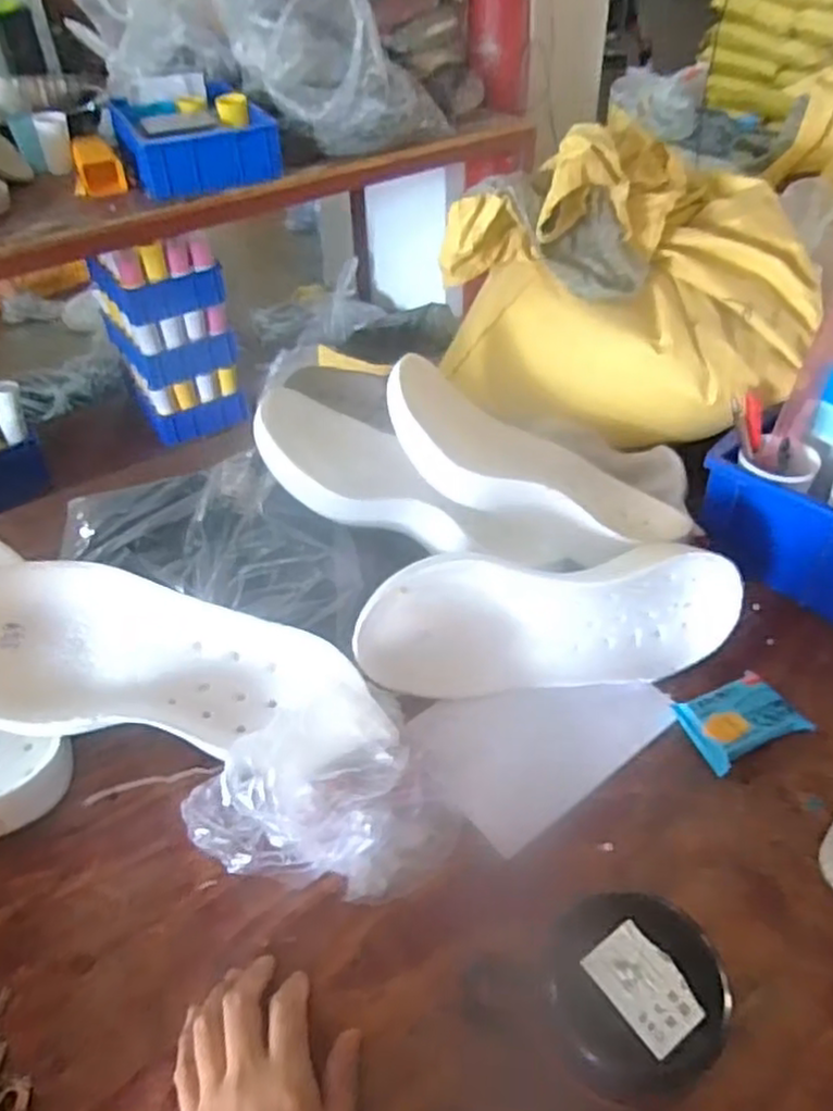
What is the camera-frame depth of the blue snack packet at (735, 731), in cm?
56.6
